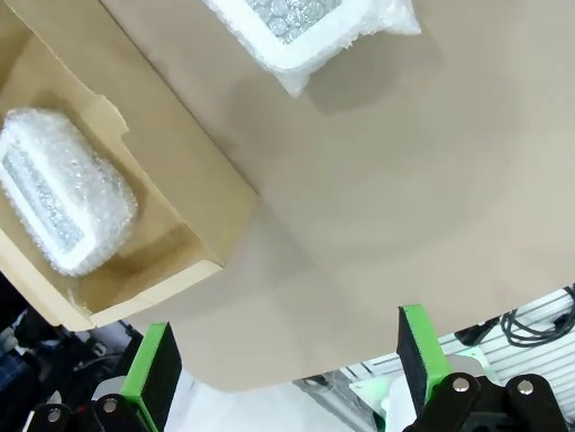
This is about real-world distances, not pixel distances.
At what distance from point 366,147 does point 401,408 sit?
477 millimetres

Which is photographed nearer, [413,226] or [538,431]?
[538,431]

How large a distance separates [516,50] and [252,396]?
1.69m

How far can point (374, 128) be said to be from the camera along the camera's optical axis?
27.8 cm

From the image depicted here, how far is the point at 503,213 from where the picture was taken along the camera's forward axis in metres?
0.29

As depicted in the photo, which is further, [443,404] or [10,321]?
[10,321]

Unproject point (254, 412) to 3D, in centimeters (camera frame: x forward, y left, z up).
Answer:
(160.5, 13.9, -83.7)

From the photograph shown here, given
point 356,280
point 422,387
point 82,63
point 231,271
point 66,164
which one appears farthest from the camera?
point 231,271

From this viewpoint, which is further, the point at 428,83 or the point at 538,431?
the point at 428,83

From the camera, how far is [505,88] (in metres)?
0.24

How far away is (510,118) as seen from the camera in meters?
0.25

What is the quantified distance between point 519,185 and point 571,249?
0.09 metres

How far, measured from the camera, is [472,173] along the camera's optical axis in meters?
0.28

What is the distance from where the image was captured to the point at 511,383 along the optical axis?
0.310ft

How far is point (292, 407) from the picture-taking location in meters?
1.77

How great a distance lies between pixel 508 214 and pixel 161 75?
0.29 meters

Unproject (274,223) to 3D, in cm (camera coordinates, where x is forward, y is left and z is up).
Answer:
(34.5, 1.1, -0.6)

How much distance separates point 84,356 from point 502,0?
2.61m

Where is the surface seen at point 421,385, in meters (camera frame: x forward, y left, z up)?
(0.113, -0.041, -0.052)

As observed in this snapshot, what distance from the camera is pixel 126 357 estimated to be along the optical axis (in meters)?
1.74

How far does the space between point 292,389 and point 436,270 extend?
66.65 inches

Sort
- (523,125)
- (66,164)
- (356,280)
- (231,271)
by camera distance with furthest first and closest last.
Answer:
1. (231,271)
2. (356,280)
3. (66,164)
4. (523,125)

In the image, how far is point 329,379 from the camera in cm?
188.7
